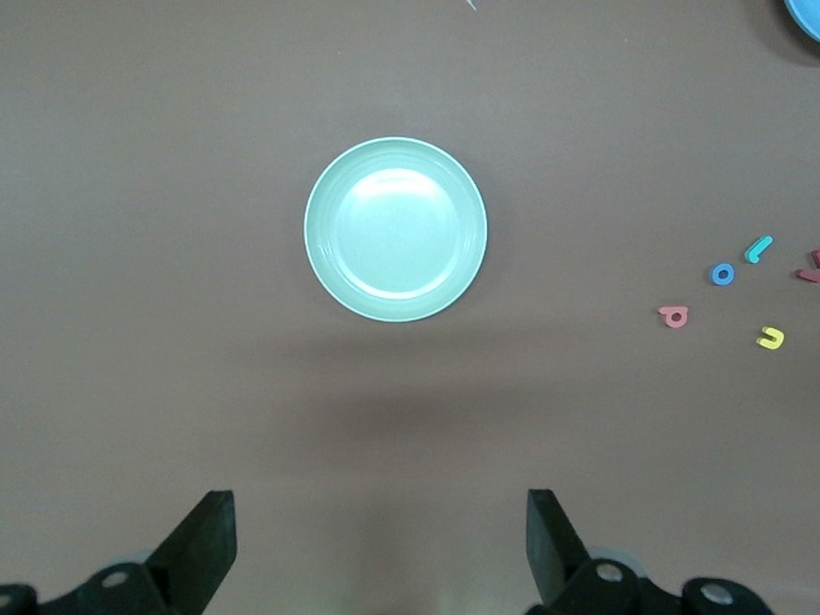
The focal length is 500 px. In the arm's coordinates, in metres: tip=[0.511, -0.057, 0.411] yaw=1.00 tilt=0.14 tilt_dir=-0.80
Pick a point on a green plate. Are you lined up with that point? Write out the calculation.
Green plate: pixel (393, 217)
Spot straight below the gripper: (415, 289)
Gap right in the image ≈ -0.024 m
Gap up in the image ≈ 0.081 m
Image right, in the arm's axes = (cos(yaw), sin(yaw)) = (cos(1.00), sin(1.00)) = (0.540, 0.841)
Image up, in the arm's axes = (-sin(yaw), cos(yaw)) = (-0.841, 0.540)
Move = gap right · image right + gap up · image up = -0.024 · (0.540, 0.841) + 0.081 · (-0.841, 0.540) = (-0.081, 0.024) m
Goal = tip + move = (0.511, -0.057) + (-0.081, 0.024) = (0.430, -0.033) m
Length of the move = √((-0.081)² + 0.024²) = 0.084 m
Lined up (within 0.02 m)? 0.084 ≥ 0.02, so no
